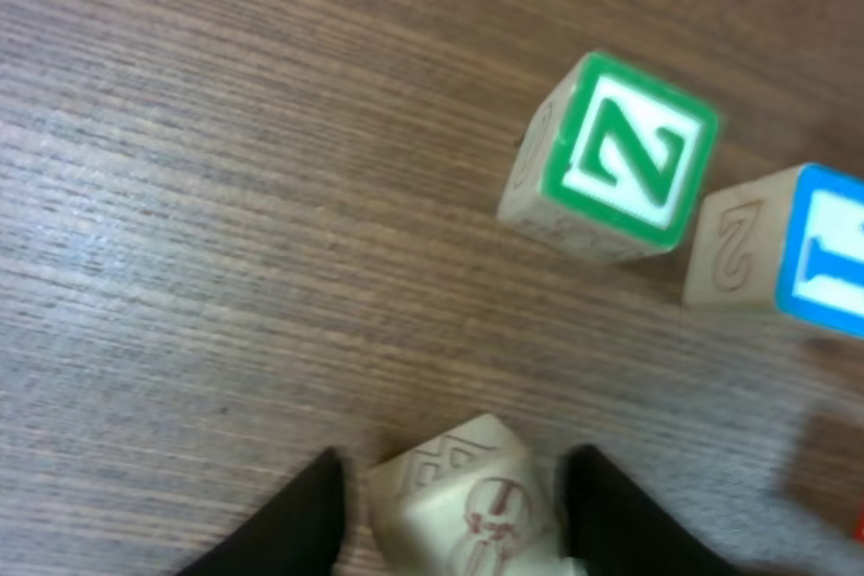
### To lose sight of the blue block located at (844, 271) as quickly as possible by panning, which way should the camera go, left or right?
Left.

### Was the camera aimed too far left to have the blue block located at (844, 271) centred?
Yes.

